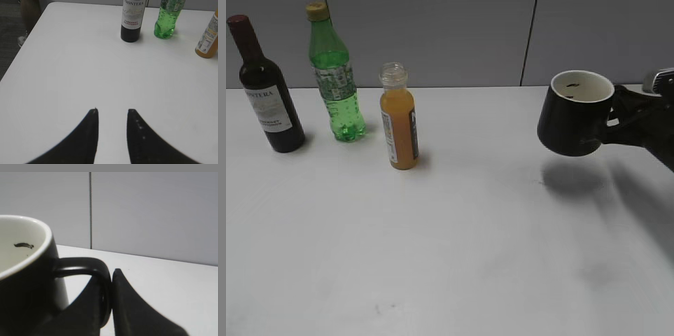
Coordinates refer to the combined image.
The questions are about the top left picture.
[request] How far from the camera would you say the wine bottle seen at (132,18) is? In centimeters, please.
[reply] 46.7 cm
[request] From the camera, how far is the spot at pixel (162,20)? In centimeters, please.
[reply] 50.5 cm
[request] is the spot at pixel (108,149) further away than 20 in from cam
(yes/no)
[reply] No
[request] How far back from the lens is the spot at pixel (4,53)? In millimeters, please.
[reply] 1564 mm
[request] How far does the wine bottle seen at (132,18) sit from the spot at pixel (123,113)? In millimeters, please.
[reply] 262 mm
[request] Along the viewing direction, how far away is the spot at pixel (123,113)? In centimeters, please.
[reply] 37.3 cm
